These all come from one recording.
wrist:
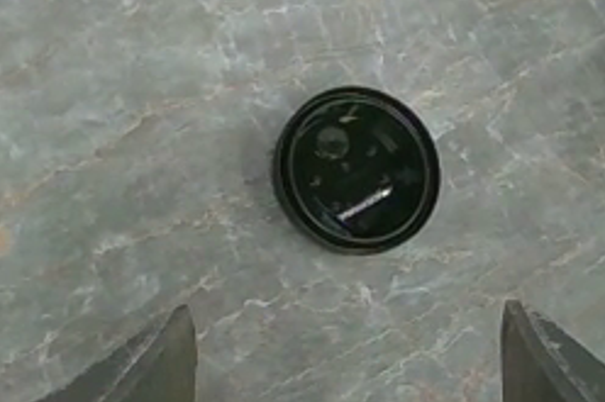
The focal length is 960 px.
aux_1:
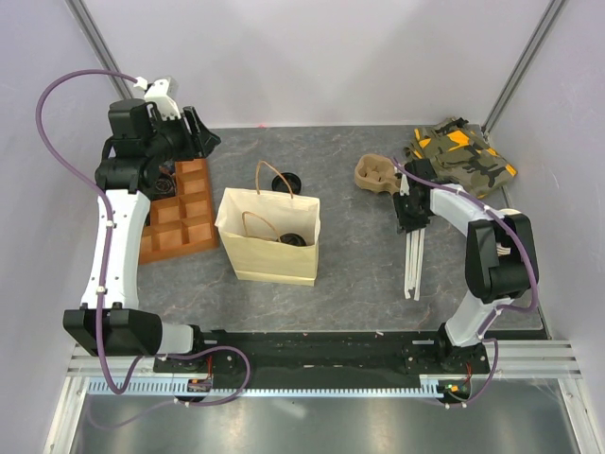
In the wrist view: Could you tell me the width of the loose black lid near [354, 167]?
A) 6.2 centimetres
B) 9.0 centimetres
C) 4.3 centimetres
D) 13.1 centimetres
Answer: B
